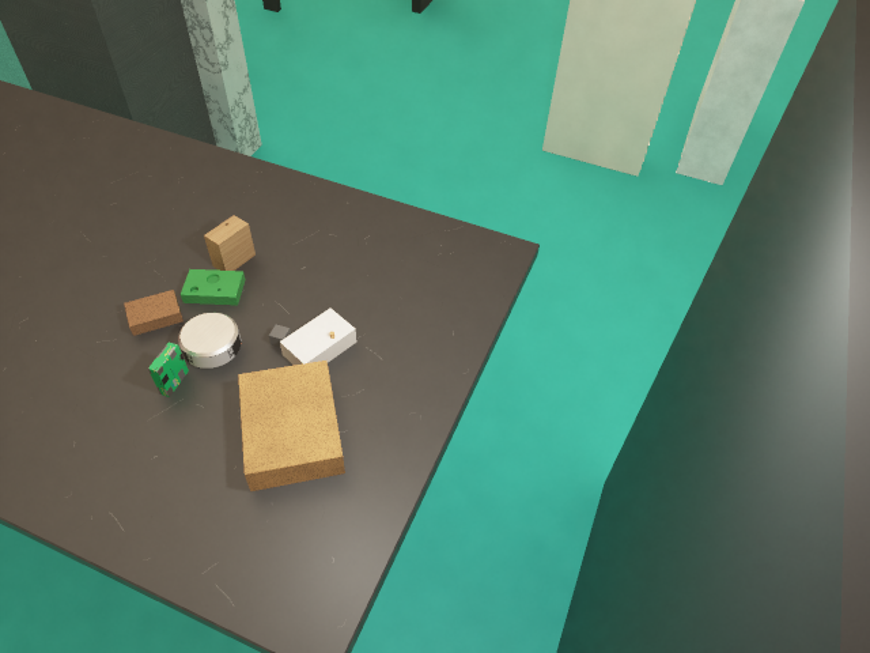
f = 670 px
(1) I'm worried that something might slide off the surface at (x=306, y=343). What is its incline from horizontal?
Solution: 0°.
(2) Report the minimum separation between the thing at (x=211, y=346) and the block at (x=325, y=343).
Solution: 2.5 inches.
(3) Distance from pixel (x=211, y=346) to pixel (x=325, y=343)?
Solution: 6.4 inches.
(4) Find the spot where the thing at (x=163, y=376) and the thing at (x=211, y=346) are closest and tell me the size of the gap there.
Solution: 0.4 inches.
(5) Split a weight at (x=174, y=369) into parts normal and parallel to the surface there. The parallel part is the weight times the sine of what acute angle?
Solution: 90°.
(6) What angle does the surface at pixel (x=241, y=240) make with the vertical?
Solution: 1°.
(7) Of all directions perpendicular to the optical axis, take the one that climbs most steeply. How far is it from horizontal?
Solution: 40°.
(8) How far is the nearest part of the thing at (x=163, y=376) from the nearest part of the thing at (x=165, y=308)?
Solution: 3.4 inches.
